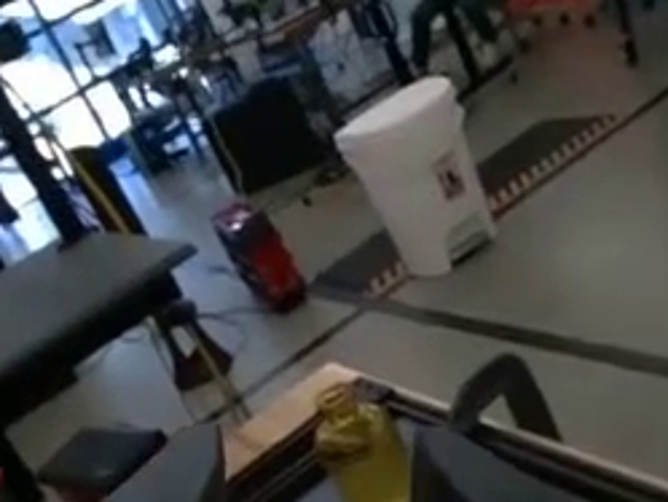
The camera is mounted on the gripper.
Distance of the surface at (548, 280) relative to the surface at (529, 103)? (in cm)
187.0 cm

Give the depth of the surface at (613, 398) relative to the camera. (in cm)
213.9 cm

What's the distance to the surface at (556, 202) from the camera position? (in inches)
129.6 in

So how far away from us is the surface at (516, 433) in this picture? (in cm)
70.2 cm

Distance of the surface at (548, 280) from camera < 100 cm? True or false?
false

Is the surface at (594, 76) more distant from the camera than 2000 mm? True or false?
true

